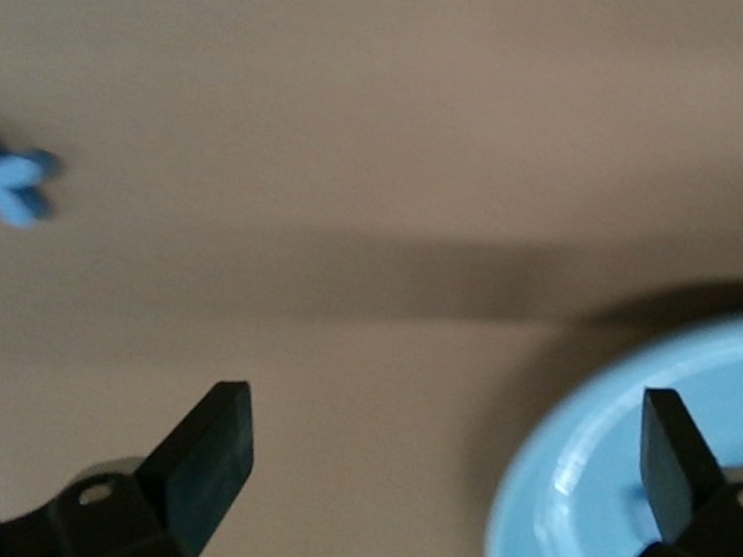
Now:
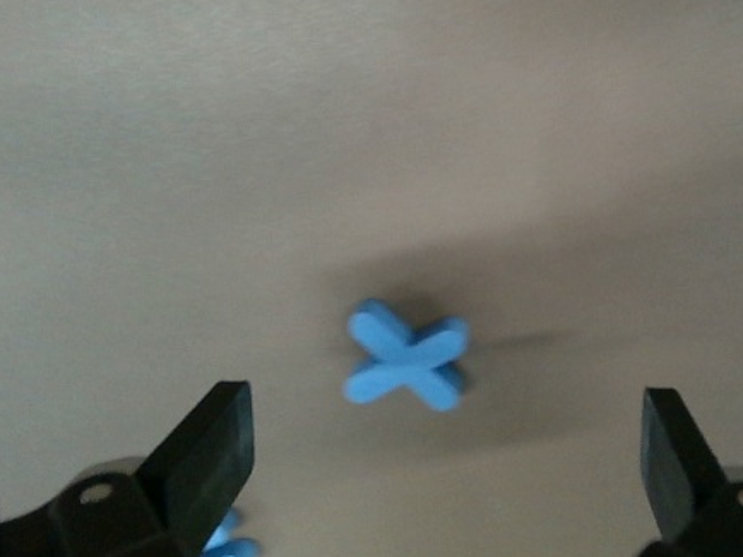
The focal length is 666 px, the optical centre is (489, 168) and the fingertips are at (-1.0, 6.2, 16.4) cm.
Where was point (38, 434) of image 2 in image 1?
out of view
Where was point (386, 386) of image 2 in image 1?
out of view
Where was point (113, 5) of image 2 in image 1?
out of view
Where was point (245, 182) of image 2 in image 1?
out of view
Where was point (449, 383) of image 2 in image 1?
[26, 205]
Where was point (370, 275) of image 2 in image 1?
out of view
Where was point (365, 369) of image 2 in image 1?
out of view
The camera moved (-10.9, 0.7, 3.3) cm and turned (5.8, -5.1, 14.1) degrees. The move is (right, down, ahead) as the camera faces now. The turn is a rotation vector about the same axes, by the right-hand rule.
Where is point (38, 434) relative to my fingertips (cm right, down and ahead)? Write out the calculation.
In image 1: out of view, so can't triangulate
Estimated depth ≈ 21.1 cm
Right of the camera ≈ -14.5 cm
Down from the camera ≈ 8.5 cm
From the fingertips = (right, down, depth) - fingertips = (-14.5, 8.5, 21.1) - (-1.0, 6.2, 16.4) = (-13.5, 2.3, 4.7) cm
Between the fingers? no
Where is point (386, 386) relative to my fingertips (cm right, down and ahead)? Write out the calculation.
In image 1: out of view, so can't triangulate
Estimated depth ≈ 18.8 cm
Right of the camera = (x - centre x) × depth / focal length = (386 - 489) × 18.8 / 666 = -2.9 cm
Down from the camera = (y - centre y) × depth / focal length = (386 - 168) × 18.8 / 666 = 6.2 cm
From the fingertips = (right, down, depth) - fingertips = (-2.9, 6.2, 18.8) - (-1.0, 6.2, 16.4) = (-1.9, 0.0, 2.4) cm
Between the fingers? no
